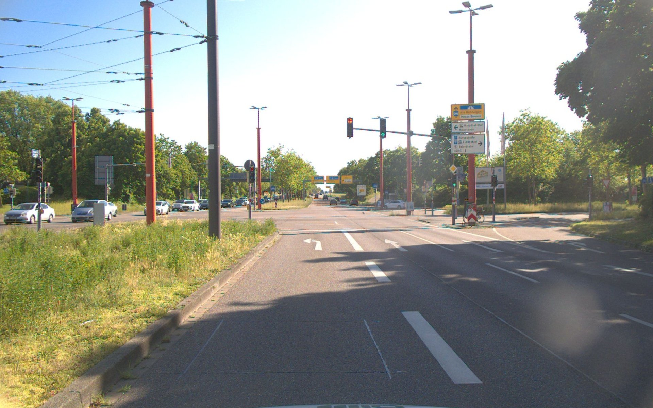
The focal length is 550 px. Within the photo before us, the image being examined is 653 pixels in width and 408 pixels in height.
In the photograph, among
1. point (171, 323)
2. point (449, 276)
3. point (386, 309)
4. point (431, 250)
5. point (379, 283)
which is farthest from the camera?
point (431, 250)

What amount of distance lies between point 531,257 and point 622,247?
18.7 ft

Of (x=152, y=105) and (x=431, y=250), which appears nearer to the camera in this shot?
(x=431, y=250)

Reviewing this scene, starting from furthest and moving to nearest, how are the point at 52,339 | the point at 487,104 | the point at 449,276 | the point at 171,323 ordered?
the point at 487,104 → the point at 449,276 → the point at 171,323 → the point at 52,339

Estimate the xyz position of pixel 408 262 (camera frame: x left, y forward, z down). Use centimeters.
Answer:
(-191, 1372, 147)

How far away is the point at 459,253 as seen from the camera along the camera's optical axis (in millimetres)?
15817

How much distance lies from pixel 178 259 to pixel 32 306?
167 inches

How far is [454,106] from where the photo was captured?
3329 centimetres

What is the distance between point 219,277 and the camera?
31.8 ft

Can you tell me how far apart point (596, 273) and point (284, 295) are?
7.12 meters

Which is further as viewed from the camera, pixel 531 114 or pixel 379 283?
pixel 531 114

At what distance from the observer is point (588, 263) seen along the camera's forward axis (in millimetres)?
13821

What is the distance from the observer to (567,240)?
70.6 ft

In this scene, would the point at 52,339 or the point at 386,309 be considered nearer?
the point at 52,339

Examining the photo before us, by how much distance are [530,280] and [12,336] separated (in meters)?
8.76

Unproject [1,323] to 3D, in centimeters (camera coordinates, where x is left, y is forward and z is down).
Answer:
(344, 572, 122)

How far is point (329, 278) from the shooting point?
1086 centimetres

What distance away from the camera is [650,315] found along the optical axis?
743cm

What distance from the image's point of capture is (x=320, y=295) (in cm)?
885

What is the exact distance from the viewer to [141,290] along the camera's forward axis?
797 cm

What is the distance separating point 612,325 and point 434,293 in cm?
292

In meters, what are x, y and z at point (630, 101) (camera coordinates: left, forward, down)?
(-12.01, 22.09, -3.81)

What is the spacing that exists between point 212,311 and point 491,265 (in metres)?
7.94
